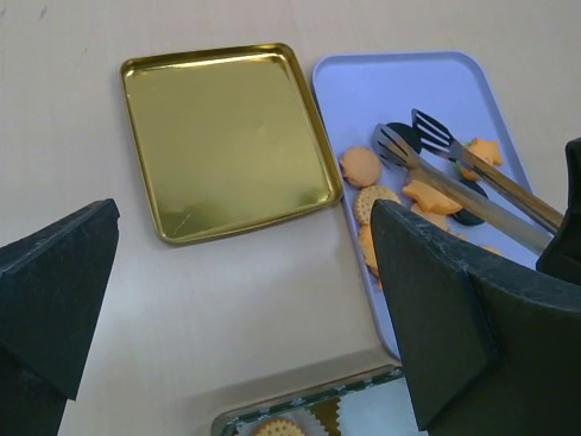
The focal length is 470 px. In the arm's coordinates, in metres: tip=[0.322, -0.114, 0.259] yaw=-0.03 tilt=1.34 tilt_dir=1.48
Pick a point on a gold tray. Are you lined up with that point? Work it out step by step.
Gold tray: pixel (237, 157)
Spot straight below the gripper: (175, 307)
Gap right in the image ≈ 0.045 m
Gap up in the image ≈ 0.132 m
Image right, in the arm's axes = (cos(yaw), sin(yaw)) = (cos(-0.03), sin(-0.03)) = (1.000, -0.030)
Image up, in the arm's axes = (-sin(yaw), cos(yaw)) = (0.030, 1.000)
Move = gap right × image right + gap up × image up = 0.045 × (1.000, -0.030) + 0.132 × (0.030, 1.000) = (0.049, 0.131) m
New position = tip + move = (0.322, -0.114) + (0.049, 0.131) = (0.371, 0.017) m
Distance to move = √(0.049² + 0.131²) = 0.140 m
Lined up (within 0.02 m)? 0.140 ≥ 0.02, so no
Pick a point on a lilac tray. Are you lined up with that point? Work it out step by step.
Lilac tray: pixel (362, 90)
Spot straight below the gripper: (175, 307)
Gap right in the image ≈ 0.178 m
Gap up in the image ≈ 0.223 m
Image right, in the arm's axes = (cos(yaw), sin(yaw)) = (cos(-0.03), sin(-0.03)) = (1.000, -0.030)
Image up, in the arm's axes = (-sin(yaw), cos(yaw)) = (0.030, 1.000)
Move = gap right × image right + gap up × image up = 0.178 × (1.000, -0.030) + 0.223 × (0.030, 1.000) = (0.185, 0.218) m
New position = tip + move = (0.322, -0.114) + (0.185, 0.218) = (0.507, 0.104) m
Distance to move = √(0.185² + 0.218²) = 0.286 m
Lined up (within 0.02 m)? 0.286 ≥ 0.02, so no
